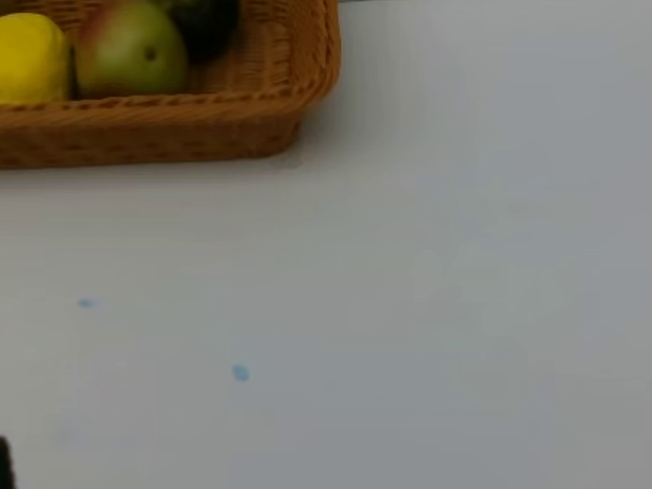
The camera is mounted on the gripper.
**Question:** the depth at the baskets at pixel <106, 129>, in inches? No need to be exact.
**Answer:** 20

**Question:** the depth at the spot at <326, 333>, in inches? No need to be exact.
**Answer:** 18

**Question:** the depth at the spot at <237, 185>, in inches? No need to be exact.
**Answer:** 21

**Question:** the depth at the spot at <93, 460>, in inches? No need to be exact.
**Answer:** 17

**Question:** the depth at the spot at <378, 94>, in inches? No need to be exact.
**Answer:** 24

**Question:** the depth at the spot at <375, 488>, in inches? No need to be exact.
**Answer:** 16

